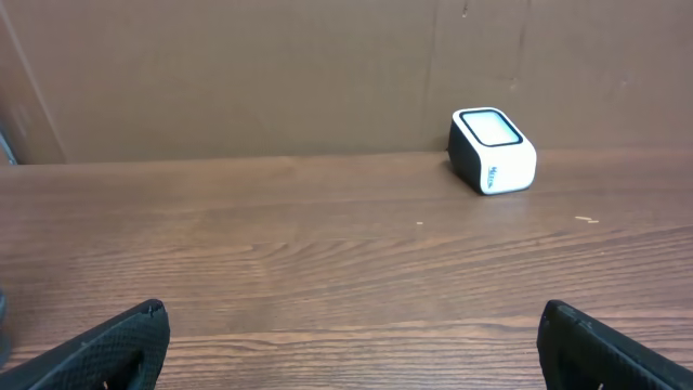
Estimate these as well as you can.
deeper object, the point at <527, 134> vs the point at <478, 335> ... The point at <527, 134>.
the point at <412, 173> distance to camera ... 558 millimeters.
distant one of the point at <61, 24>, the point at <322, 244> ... The point at <61, 24>.
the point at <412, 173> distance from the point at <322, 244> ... 222 millimeters.
